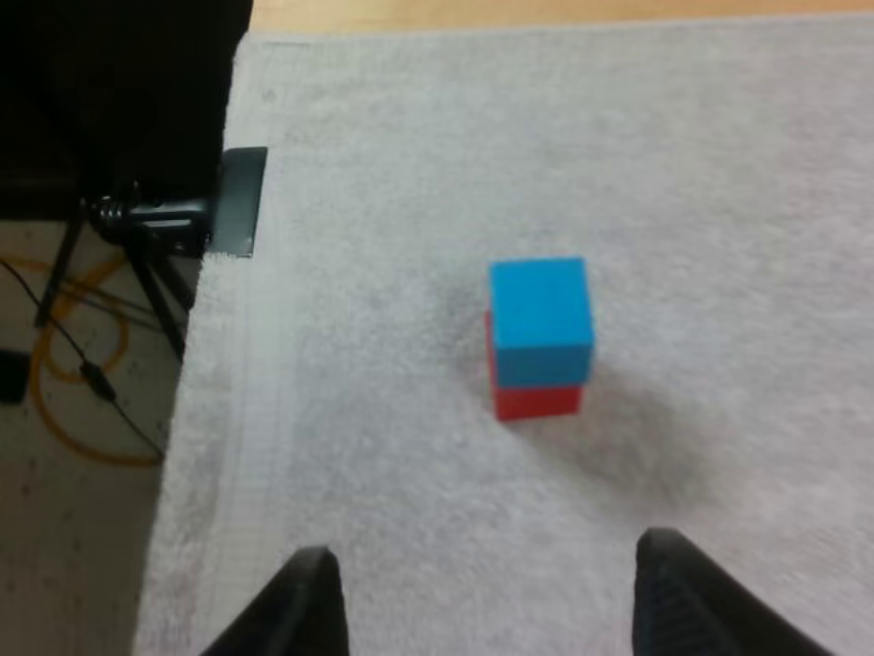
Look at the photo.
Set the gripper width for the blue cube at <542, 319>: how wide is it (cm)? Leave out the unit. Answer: 3.7
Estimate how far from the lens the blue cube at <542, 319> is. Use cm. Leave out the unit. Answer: 31.7
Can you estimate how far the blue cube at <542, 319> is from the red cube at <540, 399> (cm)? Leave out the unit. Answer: 5.5
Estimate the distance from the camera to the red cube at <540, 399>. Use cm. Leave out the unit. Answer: 36.1
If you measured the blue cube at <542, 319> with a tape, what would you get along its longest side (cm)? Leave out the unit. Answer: 5.2
